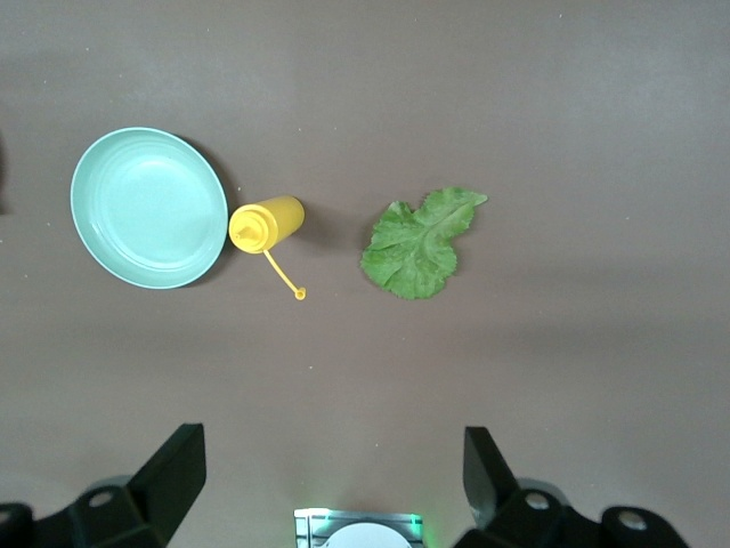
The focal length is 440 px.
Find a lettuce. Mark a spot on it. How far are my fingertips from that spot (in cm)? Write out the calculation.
Where the fingertips would meet: pixel (338, 436), depth ≈ 16.4 cm
Lettuce: pixel (420, 242), depth ≈ 54.4 cm
Ahead = object depth - fingertip depth = 54.4 - 16.4 = 38.0 cm
Right of the fingertips ≈ 7.5 cm
Down from the fingertips ≈ -10.1 cm
Total distance = √(ahead² + right² + down²) = √(38.0² + 7.5² + (-10.1)²) = 40.0 cm
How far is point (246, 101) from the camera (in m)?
0.523
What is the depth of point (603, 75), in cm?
49.4
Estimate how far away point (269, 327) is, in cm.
60.0
